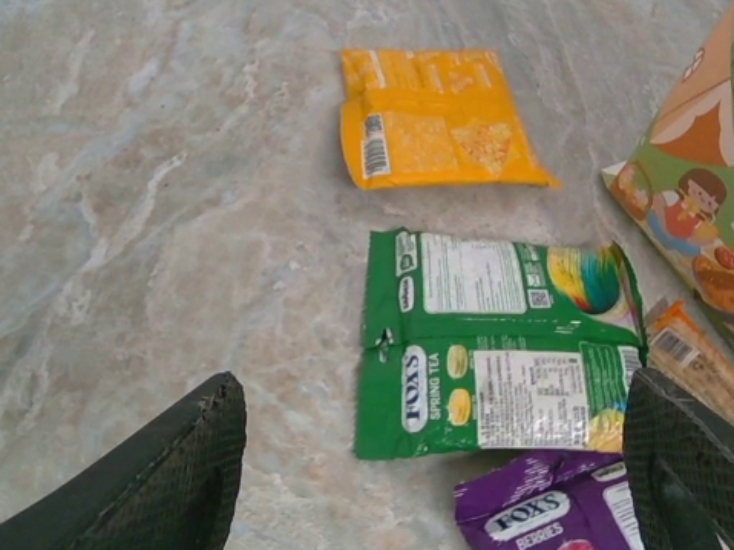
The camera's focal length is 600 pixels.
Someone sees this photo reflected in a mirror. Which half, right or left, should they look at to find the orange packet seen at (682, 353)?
left
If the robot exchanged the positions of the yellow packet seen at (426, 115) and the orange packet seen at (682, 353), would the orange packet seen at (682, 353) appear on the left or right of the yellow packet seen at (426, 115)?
left
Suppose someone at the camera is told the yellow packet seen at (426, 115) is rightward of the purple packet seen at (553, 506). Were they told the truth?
no
